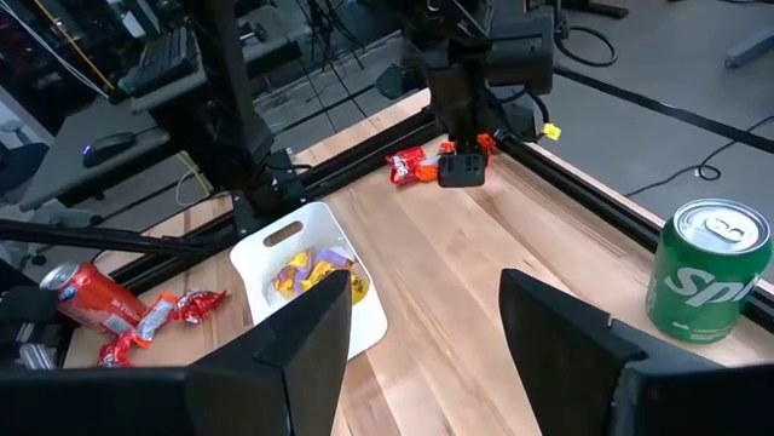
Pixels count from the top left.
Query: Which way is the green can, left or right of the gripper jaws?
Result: right
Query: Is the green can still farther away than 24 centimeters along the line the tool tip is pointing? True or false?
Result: False
